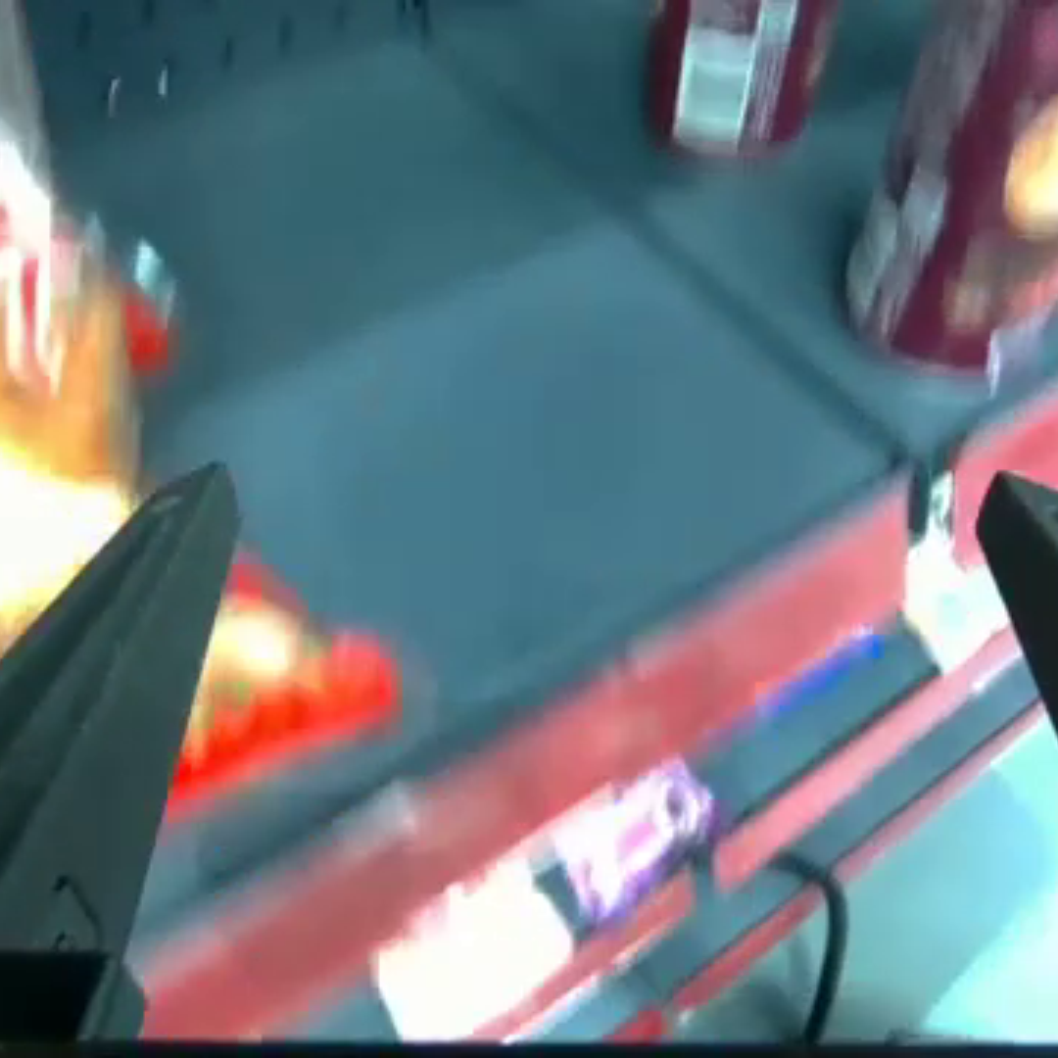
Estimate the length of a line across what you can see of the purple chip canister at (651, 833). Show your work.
Physical size ≈ 10.3 cm
Opposite edges: (572, 877), (711, 801)
Size in the image = √((711 − 572)² + (877 − 801)²) = 158 px
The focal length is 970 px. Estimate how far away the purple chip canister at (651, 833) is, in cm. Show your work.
Depth = focal length × physical size ÷ size in the image = 970 × 10.3 ÷ 158 = 63.2 cm
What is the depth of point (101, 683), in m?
0.091
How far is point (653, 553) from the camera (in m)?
0.272
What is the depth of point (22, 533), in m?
0.198
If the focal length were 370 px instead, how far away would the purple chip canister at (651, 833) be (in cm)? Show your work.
Depth = focal length × physical size ÷ size in the image = 370 × 10.3 ÷ 158 = 24.1 cm
